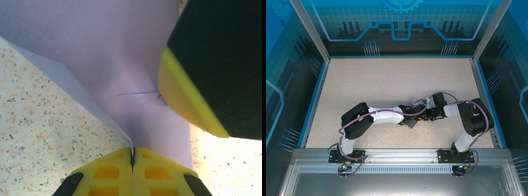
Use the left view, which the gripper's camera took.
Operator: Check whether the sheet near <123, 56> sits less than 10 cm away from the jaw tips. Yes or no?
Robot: yes
